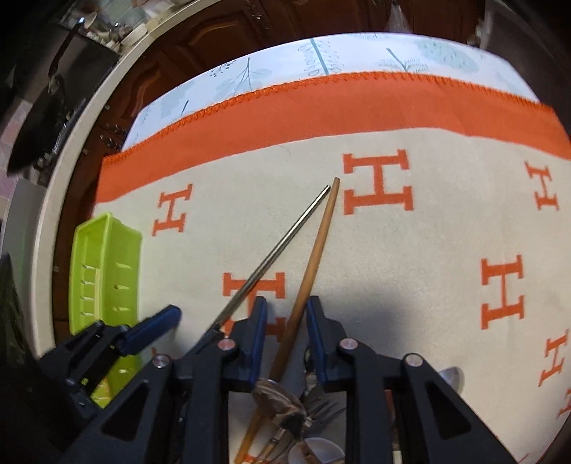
Between the spot at (341, 72) and the spot at (388, 92), the more distant from the lens is the spot at (341, 72).
The distance from the camera to the wooden chopstick @ (314, 257) comes out to 13 centimeters.
Weighing the spot at (277, 336) against the spot at (292, 151) for camera distance, the nearer is the spot at (277, 336).
For the spot at (145, 213) versus the spot at (260, 122), the deeper object is the spot at (145, 213).
The range from the camera to the spot at (259, 252) is 14 centimeters.
